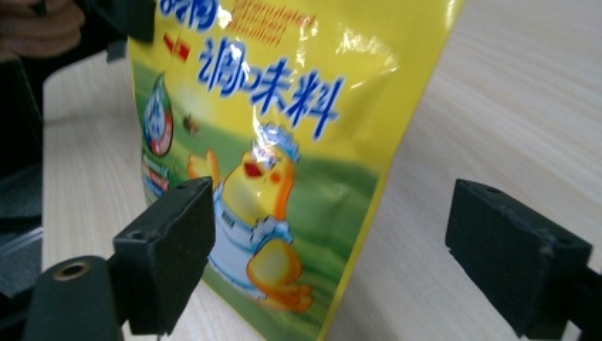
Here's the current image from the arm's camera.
If I'm looking through this camera, how far away is the point at (234,179)? Give it in millimetres. No need to be exact. Answer in a sentence.
Answer: The estimated depth of the point at (234,179) from the camera is 123 millimetres.
Is the point at (391,218) set back farther from the camera than the pouch near (284,142)? Return a boolean.
Answer: true
Depth estimate for the point at (115,49), please. Give it in millimetres. No need to be exact. Answer in a sentence.
Answer: The point at (115,49) sits 374 millimetres from the camera.
Is the point at (294,44) in front of the point at (173,56), as seen from the camera? Return a boolean.
Answer: true
So which is further, the point at (286,95) or the point at (30,272)? Answer in a sentence.
Answer: Between the point at (286,95) and the point at (30,272), the object deeper in the scene is the point at (30,272).
